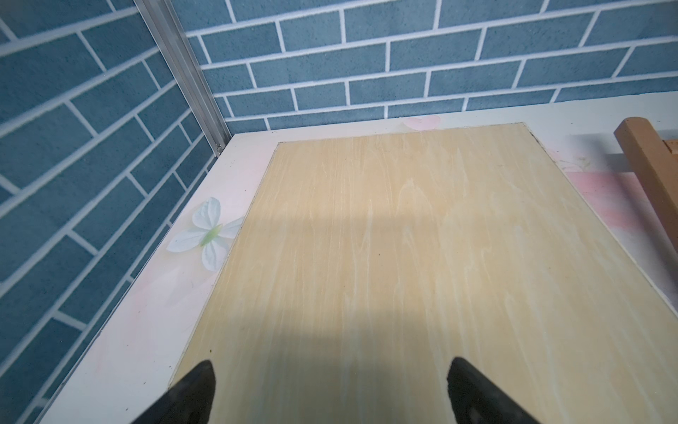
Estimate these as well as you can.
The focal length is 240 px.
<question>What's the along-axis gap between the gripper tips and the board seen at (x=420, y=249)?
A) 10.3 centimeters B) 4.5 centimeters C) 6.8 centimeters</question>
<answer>A</answer>
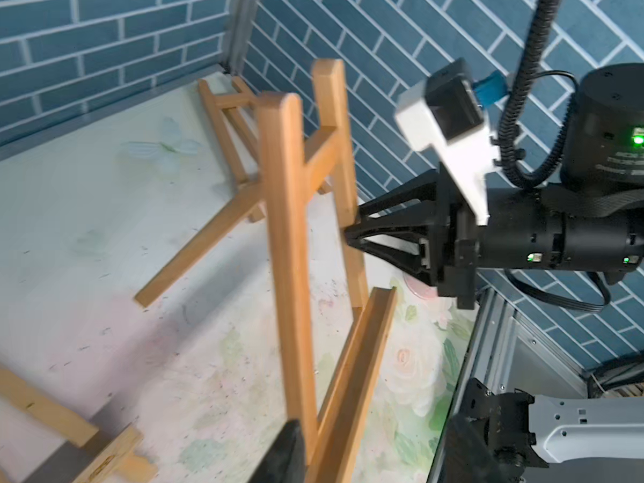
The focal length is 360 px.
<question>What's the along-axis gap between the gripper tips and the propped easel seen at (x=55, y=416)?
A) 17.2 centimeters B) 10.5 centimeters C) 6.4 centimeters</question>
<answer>A</answer>
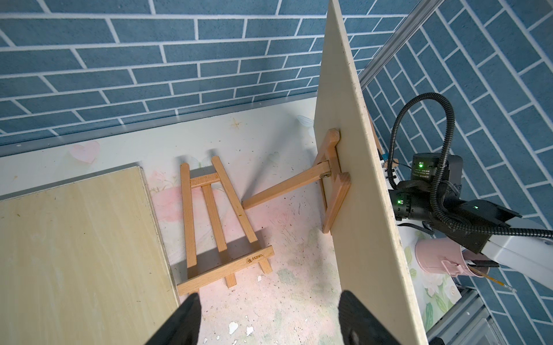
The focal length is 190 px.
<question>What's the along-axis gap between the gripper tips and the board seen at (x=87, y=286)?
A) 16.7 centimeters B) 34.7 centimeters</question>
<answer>A</answer>
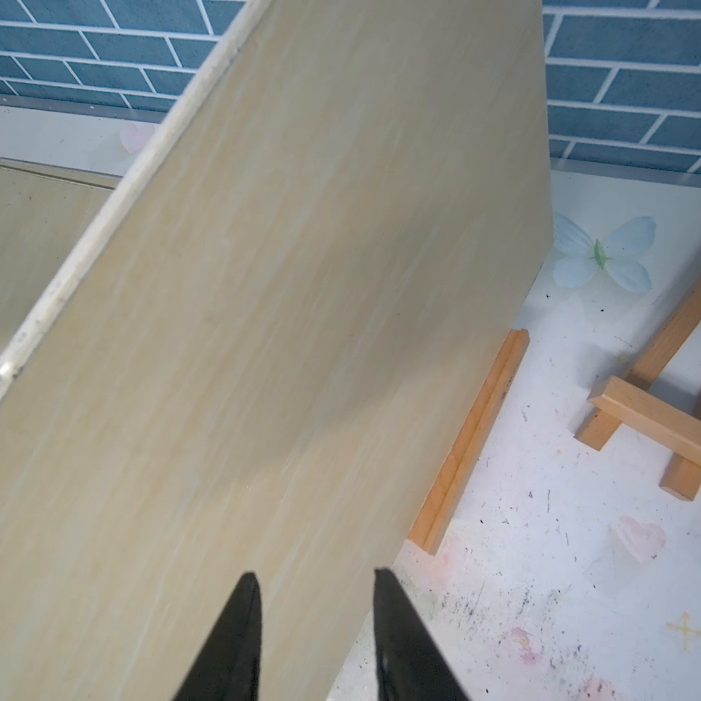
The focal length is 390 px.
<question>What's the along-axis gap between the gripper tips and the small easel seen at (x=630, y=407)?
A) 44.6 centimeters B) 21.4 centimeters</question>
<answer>B</answer>
